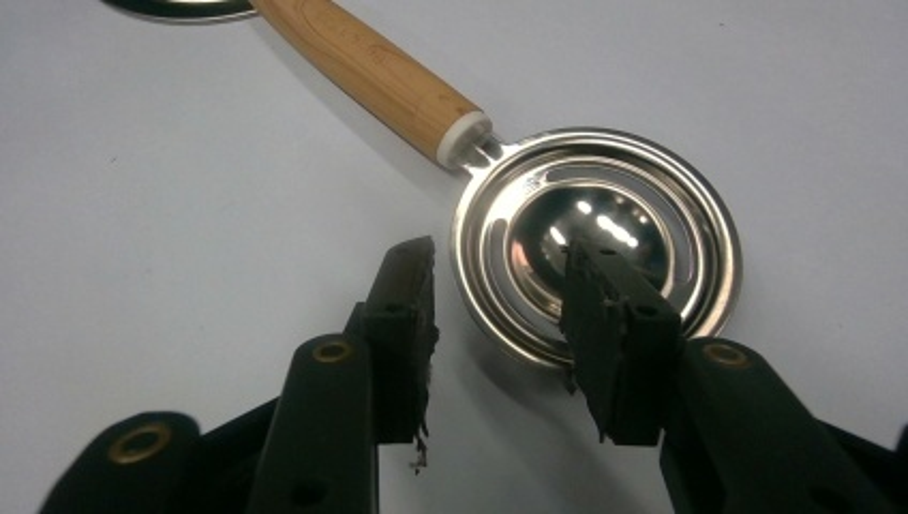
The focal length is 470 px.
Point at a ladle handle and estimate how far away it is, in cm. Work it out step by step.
Pixel: (388, 82)
Opposite edges: (349, 95), (389, 42)
Span in the image = √((389 − 349)² + (95 − 42)²) = 66 px
True span ≈ 2.1 cm
Depth = focal length × true span / span in the image = 470 × 2.1 / 66 = 15.0 cm
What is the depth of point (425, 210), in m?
0.143
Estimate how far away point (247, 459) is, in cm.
6.3
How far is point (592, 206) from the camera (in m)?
0.126
